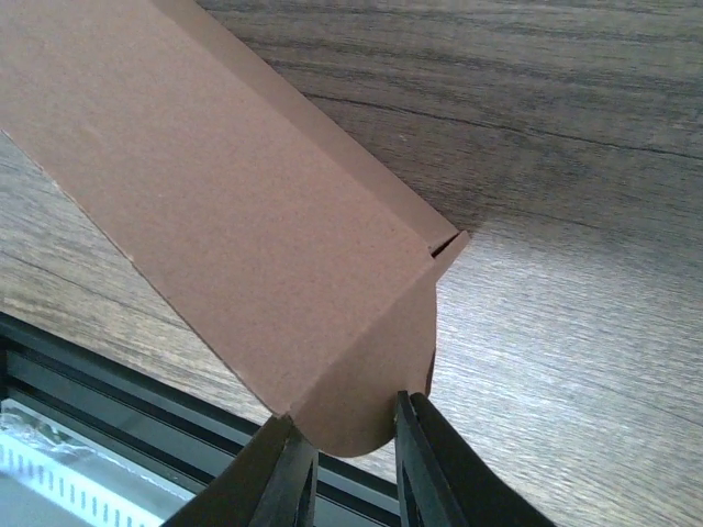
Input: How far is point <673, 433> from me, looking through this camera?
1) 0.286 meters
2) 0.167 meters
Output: 2
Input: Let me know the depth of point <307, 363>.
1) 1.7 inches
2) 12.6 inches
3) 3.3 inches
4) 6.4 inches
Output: 3
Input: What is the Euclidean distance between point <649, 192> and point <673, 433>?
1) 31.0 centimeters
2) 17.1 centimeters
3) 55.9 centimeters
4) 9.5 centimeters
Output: 4
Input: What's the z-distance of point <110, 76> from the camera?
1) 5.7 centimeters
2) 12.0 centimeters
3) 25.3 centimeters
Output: 2
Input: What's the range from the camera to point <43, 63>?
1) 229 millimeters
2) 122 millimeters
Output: 2
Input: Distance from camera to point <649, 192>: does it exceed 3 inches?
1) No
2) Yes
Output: 2
